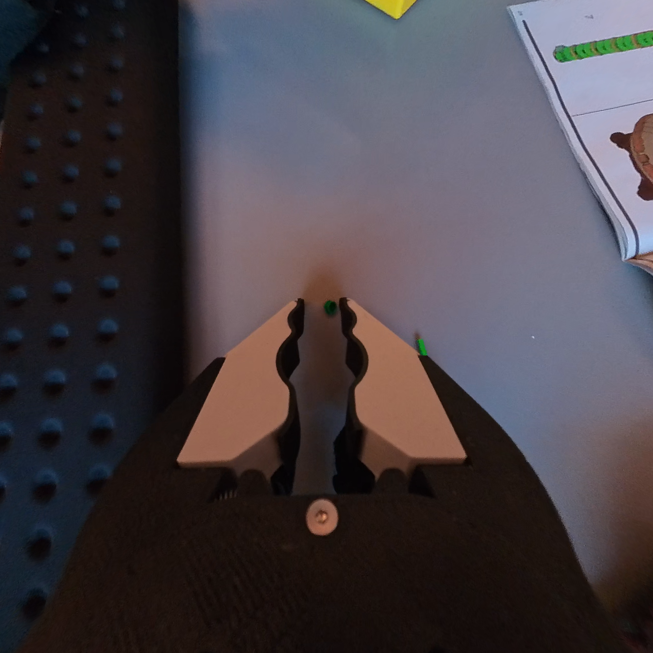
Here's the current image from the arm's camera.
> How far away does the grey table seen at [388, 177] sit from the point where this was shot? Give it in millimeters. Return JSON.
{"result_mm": 171}
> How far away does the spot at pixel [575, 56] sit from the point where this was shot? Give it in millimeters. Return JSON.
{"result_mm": 186}
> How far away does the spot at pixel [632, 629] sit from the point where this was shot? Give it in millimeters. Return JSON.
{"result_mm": 128}
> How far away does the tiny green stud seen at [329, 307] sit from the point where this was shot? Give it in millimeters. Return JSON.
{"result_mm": 155}
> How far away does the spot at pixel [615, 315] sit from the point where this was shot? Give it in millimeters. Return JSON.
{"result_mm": 156}
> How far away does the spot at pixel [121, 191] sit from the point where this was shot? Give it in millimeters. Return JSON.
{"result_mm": 143}
